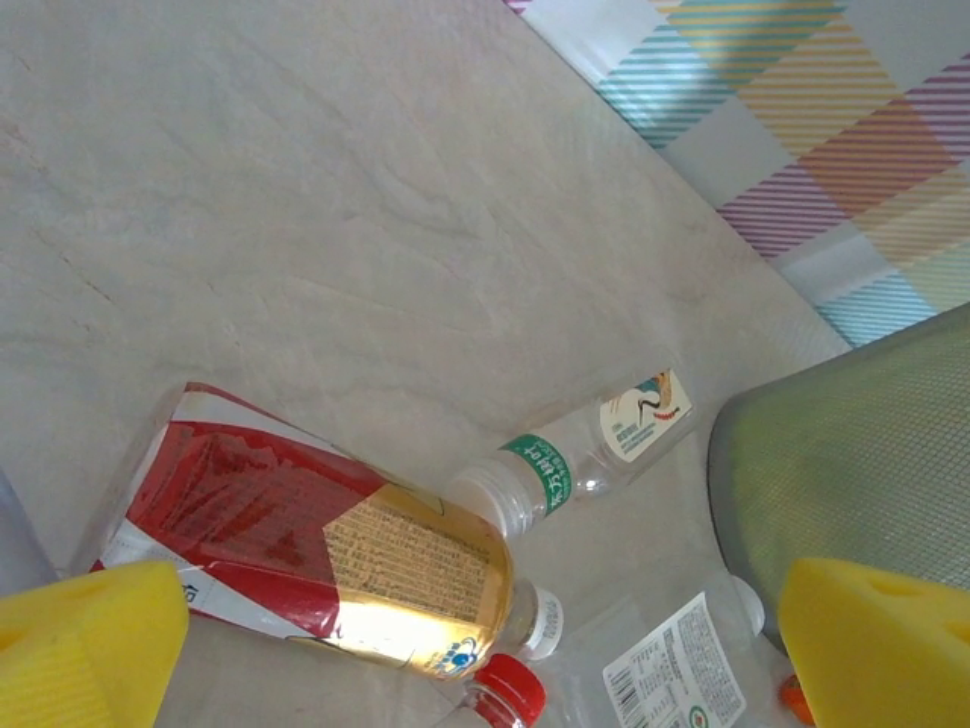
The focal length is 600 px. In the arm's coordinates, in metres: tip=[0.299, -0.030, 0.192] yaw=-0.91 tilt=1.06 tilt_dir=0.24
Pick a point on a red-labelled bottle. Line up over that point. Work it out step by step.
Red-labelled bottle: pixel (305, 548)
Spot straight below the gripper: (248, 625)
Error right in the image ≈ 0.011 m
Error up in the image ≈ 0.023 m
Image right, in the arm's axes = (cos(yaw), sin(yaw)) = (cos(-0.91), sin(-0.91)) = (0.614, -0.790)
Image up, in the arm's axes = (-sin(yaw), cos(yaw)) = (0.790, 0.614)
Move = error right × image right + error up × image up = 0.011 × (0.614, -0.790) + 0.023 × (0.790, 0.614) = (0.025, 0.005) m
Target = tip + move = (0.299, -0.030) + (0.025, 0.005) = (0.324, -0.025) m
Length of the move = √(0.025² + 0.005²) = 0.025 m
Lined up already (within 0.02 m)? 0.025 ≥ 0.02, so no
